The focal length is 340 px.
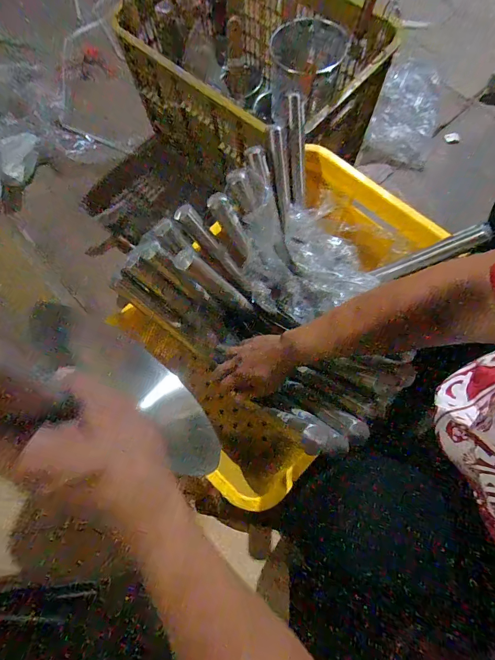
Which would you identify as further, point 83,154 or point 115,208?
point 83,154

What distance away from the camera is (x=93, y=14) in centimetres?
92.0

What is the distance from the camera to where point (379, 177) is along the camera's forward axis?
1.017 meters

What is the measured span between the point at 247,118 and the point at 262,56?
0.525 meters

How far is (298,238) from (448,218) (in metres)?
0.763

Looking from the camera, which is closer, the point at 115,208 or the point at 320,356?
the point at 320,356

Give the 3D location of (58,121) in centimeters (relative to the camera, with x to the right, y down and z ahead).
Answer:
(-59.1, -65.3, 106.4)

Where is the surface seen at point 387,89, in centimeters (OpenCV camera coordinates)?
(42.3, -72.7, 102.9)

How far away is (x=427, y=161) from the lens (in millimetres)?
1006

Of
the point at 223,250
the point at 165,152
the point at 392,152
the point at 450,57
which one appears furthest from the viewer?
the point at 450,57

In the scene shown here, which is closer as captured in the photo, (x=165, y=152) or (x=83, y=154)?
(x=165, y=152)

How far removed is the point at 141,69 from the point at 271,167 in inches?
18.38

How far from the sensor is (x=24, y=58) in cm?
97.4

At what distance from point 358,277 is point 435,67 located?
3.174 ft

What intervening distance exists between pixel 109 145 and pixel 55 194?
22.2cm

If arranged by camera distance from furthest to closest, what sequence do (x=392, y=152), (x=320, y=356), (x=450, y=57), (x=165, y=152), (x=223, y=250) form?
(x=450, y=57) > (x=392, y=152) > (x=165, y=152) > (x=223, y=250) > (x=320, y=356)

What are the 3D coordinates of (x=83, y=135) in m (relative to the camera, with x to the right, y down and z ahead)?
(-0.503, -0.598, 1.049)

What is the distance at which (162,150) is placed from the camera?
870mm

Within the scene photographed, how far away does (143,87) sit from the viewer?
80.2cm

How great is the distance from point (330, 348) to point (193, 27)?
790 millimetres

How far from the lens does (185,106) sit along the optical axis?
2.487 ft

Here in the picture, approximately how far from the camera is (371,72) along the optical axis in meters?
0.638

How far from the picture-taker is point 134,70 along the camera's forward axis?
0.775 meters
